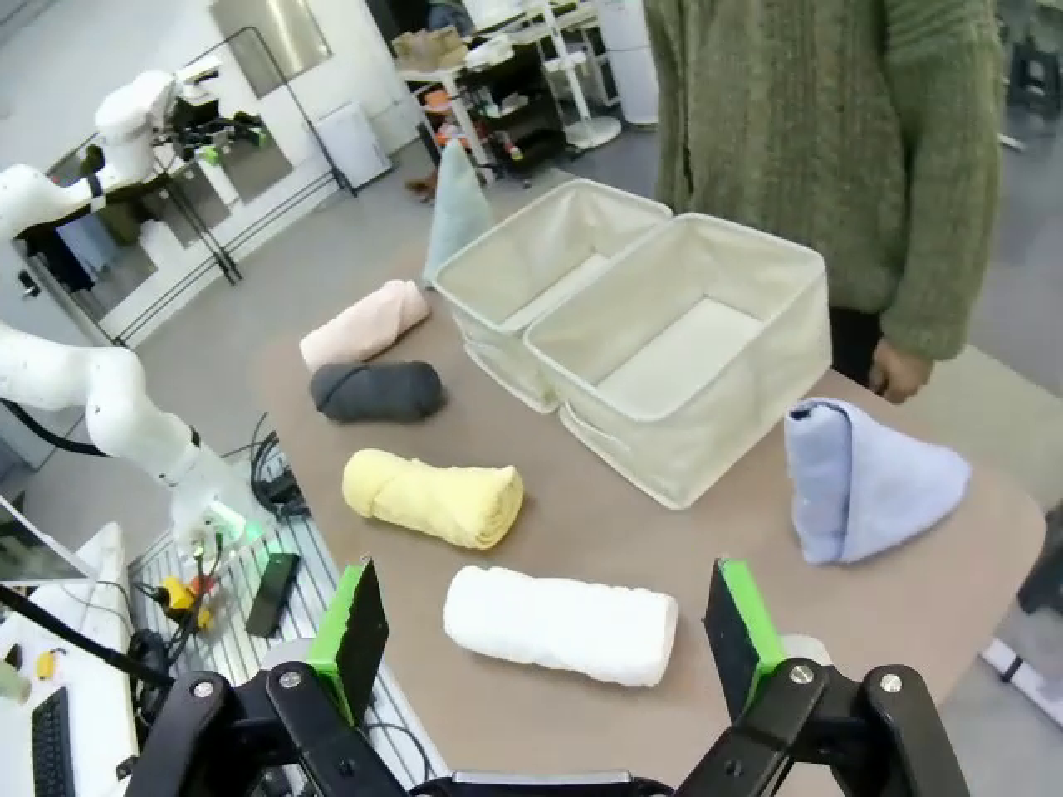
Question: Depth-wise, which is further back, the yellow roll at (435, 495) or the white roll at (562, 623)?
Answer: Between the white roll at (562, 623) and the yellow roll at (435, 495), the one that lies farther from the camera is the yellow roll.

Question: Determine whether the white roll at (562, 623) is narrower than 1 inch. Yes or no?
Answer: no

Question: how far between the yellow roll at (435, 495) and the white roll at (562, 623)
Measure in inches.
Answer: In the real scene, the yellow roll at (435, 495) and the white roll at (562, 623) are separated by 8.5 inches, point to point.

